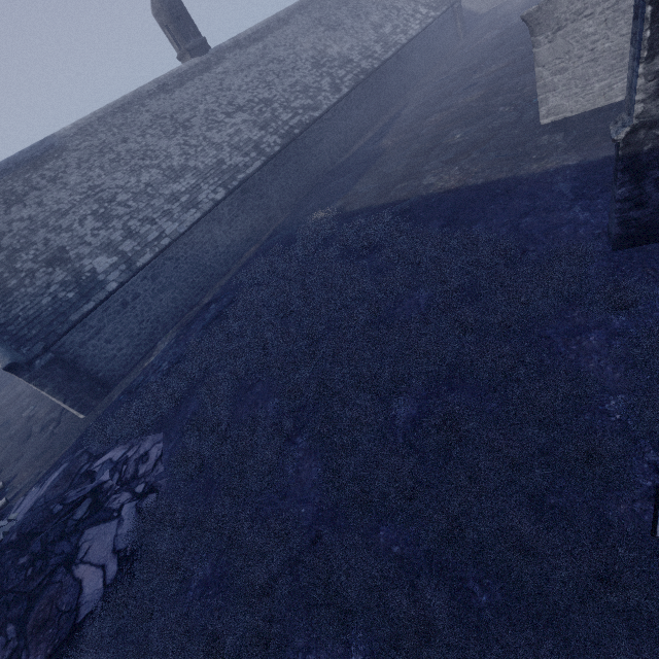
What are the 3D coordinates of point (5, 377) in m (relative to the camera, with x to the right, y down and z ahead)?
(-25.88, 3.83, 26.33)

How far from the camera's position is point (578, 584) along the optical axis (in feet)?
11.1

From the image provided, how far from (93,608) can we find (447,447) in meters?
7.48

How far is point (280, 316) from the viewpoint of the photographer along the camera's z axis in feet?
36.3

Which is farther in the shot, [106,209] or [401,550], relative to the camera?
[106,209]

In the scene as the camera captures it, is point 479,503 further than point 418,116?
No

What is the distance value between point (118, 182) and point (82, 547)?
15.6 meters

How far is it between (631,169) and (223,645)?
9.83 meters

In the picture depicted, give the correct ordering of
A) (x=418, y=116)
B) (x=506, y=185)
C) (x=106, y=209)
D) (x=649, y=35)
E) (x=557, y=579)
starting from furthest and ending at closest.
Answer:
(x=418, y=116) > (x=106, y=209) > (x=506, y=185) > (x=649, y=35) > (x=557, y=579)

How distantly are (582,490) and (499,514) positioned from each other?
1069 mm

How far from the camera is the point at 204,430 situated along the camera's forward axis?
8.29 m

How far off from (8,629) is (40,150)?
1950 cm

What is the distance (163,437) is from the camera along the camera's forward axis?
965cm

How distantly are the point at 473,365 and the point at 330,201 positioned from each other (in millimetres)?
13602

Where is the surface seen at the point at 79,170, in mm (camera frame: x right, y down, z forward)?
(-12220, -7785, 16125)

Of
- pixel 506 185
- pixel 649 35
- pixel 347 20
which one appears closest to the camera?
pixel 649 35

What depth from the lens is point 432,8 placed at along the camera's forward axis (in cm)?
2902

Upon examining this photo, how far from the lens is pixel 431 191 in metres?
12.2

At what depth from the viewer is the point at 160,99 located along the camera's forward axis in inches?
763

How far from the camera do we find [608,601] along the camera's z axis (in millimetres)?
3357

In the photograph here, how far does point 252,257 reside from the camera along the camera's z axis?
55.6 ft

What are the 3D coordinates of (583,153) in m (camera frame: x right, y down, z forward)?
(7.10, -4.91, 9.22)

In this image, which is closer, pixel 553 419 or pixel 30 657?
pixel 553 419
